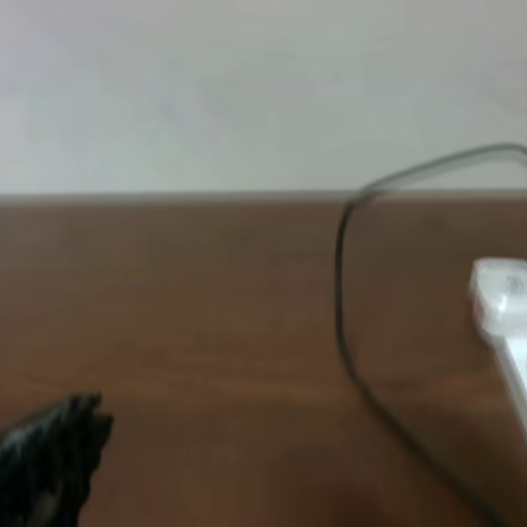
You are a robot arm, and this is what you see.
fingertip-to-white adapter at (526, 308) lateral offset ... 14.1 cm right
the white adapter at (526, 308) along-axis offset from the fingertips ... 22.0 cm
